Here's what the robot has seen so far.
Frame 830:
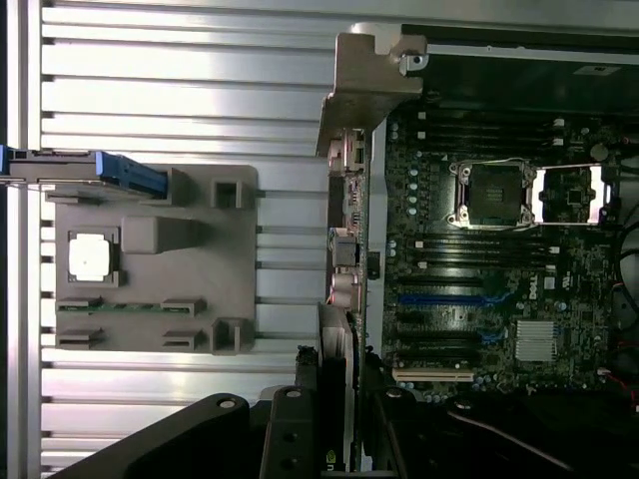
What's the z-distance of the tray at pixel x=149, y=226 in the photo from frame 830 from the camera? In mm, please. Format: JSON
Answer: {"result_mm": 293}
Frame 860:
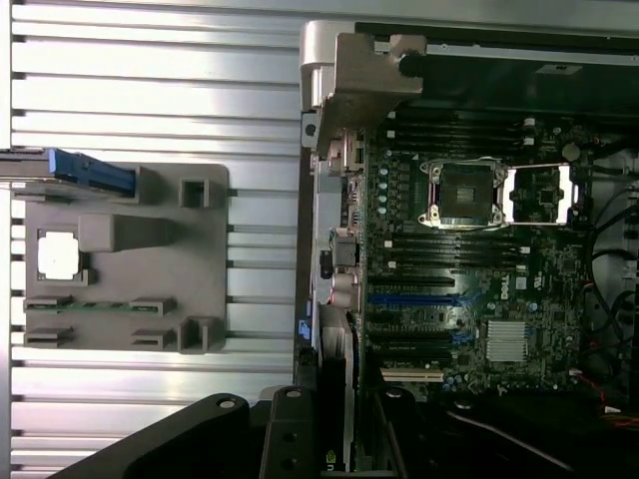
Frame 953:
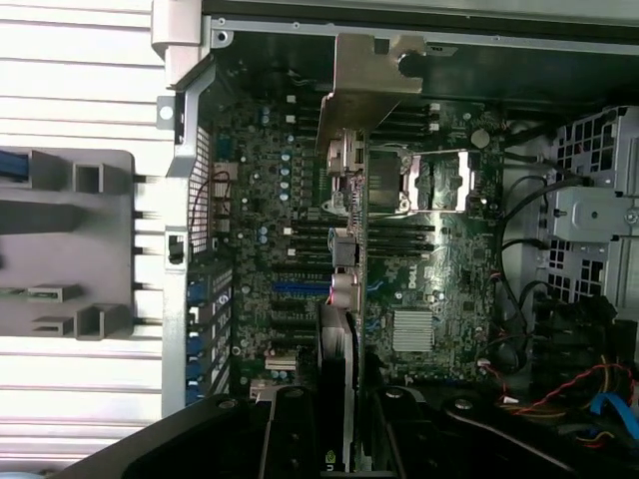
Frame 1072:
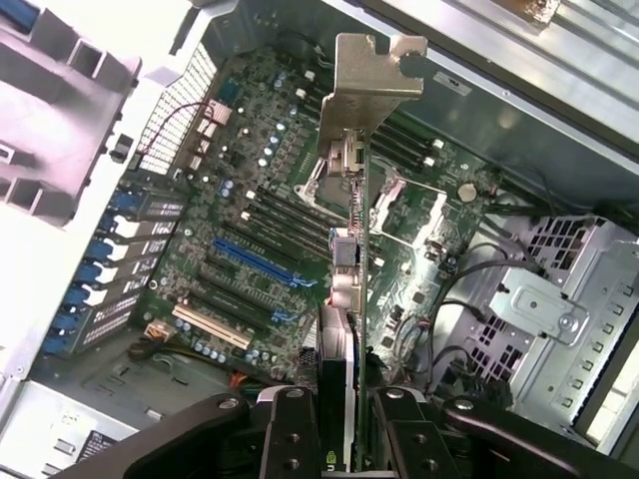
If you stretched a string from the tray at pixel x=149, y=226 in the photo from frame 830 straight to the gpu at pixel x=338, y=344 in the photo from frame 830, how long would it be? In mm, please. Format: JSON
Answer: {"result_mm": 211}
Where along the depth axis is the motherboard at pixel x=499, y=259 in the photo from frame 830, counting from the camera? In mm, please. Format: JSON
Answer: {"result_mm": 429}
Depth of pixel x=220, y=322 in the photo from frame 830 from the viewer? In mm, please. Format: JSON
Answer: {"result_mm": 420}
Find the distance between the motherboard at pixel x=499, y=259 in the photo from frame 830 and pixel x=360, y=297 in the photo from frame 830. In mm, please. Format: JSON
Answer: {"result_mm": 343}
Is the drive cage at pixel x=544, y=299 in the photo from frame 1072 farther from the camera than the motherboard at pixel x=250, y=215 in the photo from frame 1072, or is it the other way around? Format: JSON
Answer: {"result": "motherboard"}
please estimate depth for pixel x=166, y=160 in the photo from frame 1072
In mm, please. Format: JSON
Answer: {"result_mm": 357}
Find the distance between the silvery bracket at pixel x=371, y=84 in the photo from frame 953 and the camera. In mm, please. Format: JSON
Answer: {"result_mm": 109}
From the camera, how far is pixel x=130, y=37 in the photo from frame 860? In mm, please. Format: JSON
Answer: {"result_mm": 429}
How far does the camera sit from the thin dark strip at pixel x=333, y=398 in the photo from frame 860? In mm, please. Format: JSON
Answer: {"result_mm": 126}
